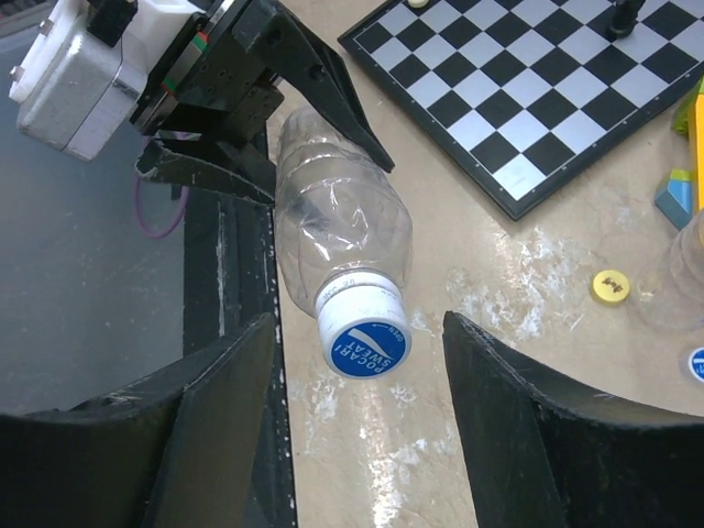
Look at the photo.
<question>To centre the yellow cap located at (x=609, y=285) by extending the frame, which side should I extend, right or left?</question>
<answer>right</answer>
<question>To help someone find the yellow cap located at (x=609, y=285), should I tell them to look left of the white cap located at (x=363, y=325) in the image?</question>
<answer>no</answer>
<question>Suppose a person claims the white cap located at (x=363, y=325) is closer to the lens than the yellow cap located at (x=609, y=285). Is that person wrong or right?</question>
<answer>right</answer>
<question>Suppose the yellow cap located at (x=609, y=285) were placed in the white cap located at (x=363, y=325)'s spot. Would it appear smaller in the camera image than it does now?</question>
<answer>no</answer>
